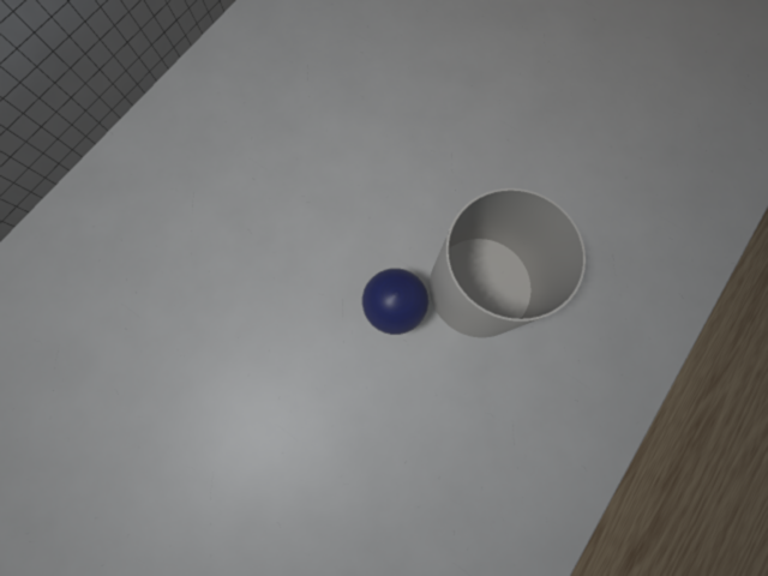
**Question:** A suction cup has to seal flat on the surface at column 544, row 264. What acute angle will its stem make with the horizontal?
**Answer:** about 0 deg

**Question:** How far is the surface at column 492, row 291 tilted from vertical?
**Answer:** about 90 deg

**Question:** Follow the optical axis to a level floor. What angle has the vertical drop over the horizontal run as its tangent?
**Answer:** about 77 deg

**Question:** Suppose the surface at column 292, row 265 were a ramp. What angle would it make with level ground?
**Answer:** about 0 deg

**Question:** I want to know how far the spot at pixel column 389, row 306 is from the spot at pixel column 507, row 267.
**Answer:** about 151 millimetres

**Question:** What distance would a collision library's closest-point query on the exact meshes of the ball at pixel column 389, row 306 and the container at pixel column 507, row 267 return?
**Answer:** about 8 millimetres

